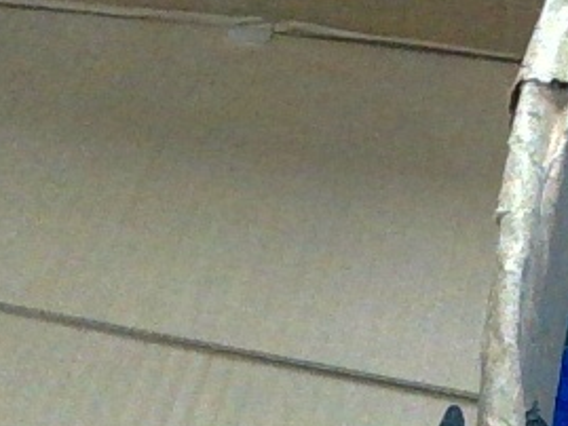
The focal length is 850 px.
A string stretched from the spot at (115, 180) to the spot at (191, 133) would measure 1.3 in.
The depth of the spot at (1, 144) exceeds that of the spot at (347, 313) by 3.0 in.
The depth of the spot at (338, 79) is 13.4 in.
The distance between the camera and the spot at (115, 180) comes out to 13.3 in.
Looking through the camera, the spot at (241, 98) is about 13.6 in away.
A straight line from the spot at (241, 98) to the spot at (347, 313) would be 4.2 in long.
The distance between the camera and the spot at (9, 169) comes out to 13.8 in.
